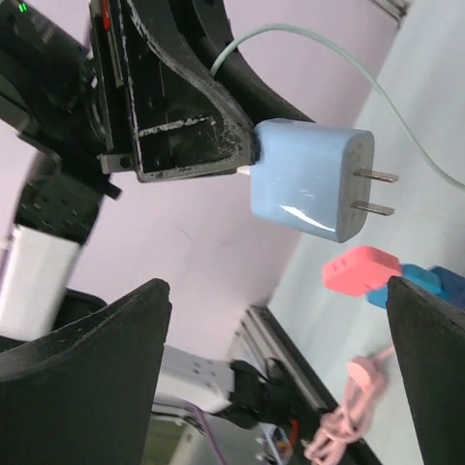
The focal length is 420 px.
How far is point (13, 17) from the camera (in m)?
0.244
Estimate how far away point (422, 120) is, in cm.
67.7
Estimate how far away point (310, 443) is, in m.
0.627
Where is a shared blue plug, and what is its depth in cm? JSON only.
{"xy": [307, 180], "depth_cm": 15.3}
